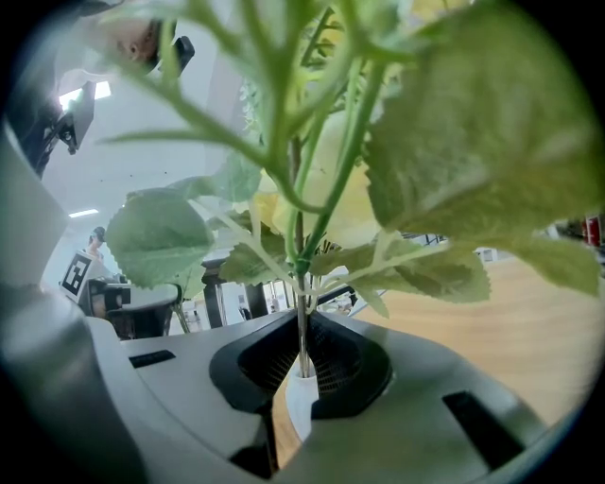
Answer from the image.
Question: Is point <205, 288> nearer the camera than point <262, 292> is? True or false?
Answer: True.

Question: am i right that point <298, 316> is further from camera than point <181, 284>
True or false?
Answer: False.

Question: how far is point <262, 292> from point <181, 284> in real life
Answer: 34.1 cm.

